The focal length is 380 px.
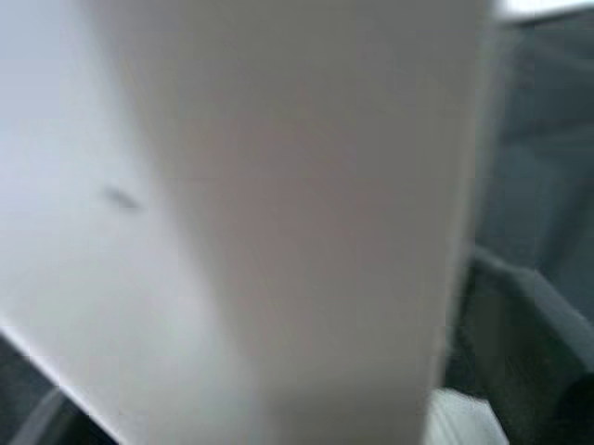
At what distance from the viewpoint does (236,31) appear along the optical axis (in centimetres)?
2.6

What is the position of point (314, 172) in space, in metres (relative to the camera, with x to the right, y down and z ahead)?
(0.001, -0.004, 0.031)

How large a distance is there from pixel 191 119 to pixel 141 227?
0.045 ft

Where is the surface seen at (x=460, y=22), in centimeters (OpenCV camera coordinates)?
(1.2, -1.4, 2.7)

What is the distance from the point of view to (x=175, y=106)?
2.7 cm

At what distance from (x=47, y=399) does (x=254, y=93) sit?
57mm

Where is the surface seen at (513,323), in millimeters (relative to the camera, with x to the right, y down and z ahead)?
(37, 18, 66)

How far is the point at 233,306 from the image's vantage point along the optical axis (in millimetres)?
38

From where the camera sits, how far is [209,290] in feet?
0.120

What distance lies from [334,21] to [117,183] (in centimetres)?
2.0

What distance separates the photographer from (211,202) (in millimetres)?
31

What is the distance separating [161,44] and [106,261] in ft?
0.063

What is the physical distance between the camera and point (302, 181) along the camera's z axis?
0.102 feet

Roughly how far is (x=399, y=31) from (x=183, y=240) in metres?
0.024

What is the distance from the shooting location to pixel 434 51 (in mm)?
28

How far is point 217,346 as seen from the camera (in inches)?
1.63

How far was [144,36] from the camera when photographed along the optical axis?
0.025m
